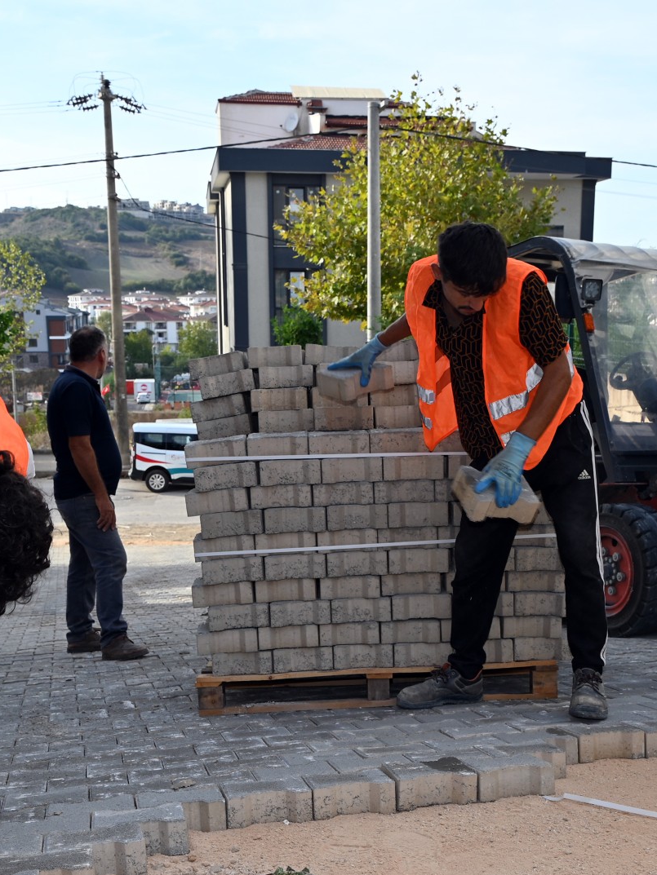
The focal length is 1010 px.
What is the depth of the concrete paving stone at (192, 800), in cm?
335.5
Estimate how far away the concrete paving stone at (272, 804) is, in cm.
342.4
